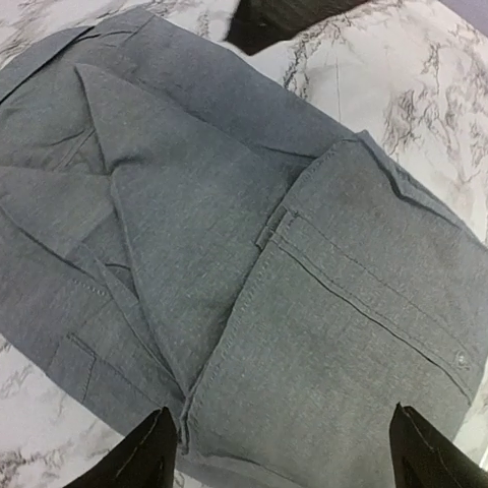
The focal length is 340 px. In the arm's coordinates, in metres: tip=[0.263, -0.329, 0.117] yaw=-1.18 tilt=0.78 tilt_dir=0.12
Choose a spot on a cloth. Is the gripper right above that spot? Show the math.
Cloth: at (202, 251)
Going straight down, the gripper lands at: (242, 398)
Offset right in the image ~ -0.024 m
Offset up in the image ~ 0.081 m
Image right, in the arm's axes = (cos(yaw), sin(yaw)) = (cos(-1.18), sin(-1.18)) = (0.381, -0.925)
Image up, in the arm's axes = (-sin(yaw), cos(yaw)) = (0.925, 0.381)
Move = offset right * image right + offset up * image up = -0.024 * (0.381, -0.925) + 0.081 * (0.925, 0.381) = (0.066, 0.053) m
Target = tip + move = (0.263, -0.329) + (0.066, 0.053) = (0.329, -0.276) m
Length of the move = sqrt(0.066**2 + 0.053**2) = 0.085 m
Lined up (within 0.02 m)? 0.085 >= 0.02, so no
